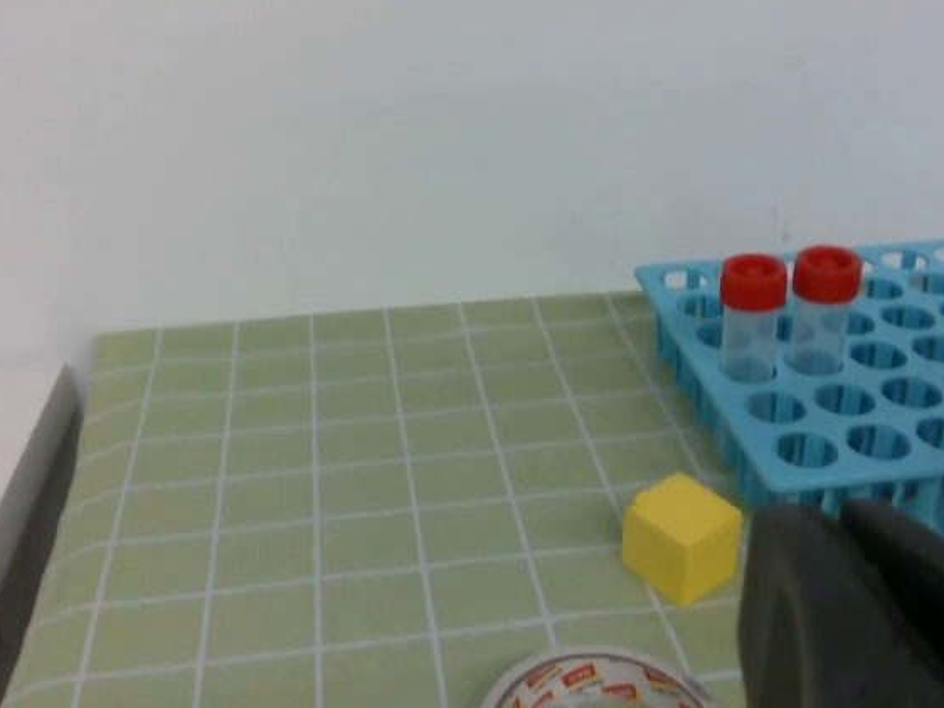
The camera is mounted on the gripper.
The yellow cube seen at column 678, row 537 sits 43.5 centimeters from the camera.
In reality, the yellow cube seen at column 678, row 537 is 5.6 centimeters wide.
